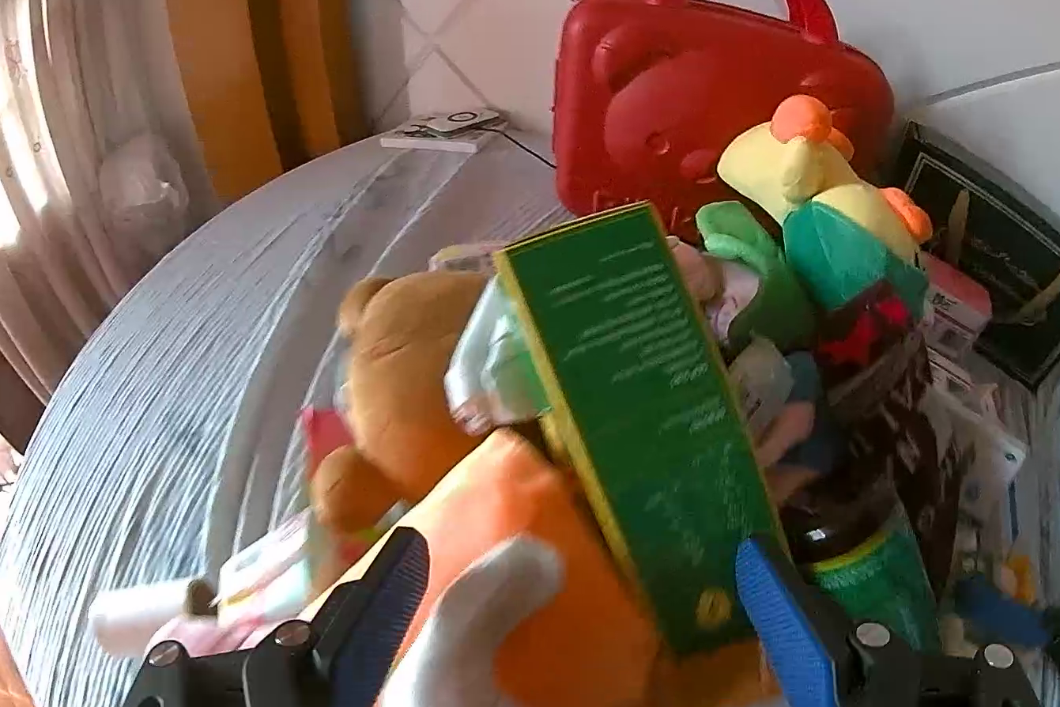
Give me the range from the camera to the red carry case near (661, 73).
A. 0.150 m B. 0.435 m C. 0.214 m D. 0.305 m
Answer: D. 0.305 m
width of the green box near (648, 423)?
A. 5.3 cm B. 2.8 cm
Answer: A. 5.3 cm
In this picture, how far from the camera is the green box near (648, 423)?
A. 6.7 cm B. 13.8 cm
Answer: B. 13.8 cm
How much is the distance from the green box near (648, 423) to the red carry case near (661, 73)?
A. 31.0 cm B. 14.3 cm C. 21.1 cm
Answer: A. 31.0 cm
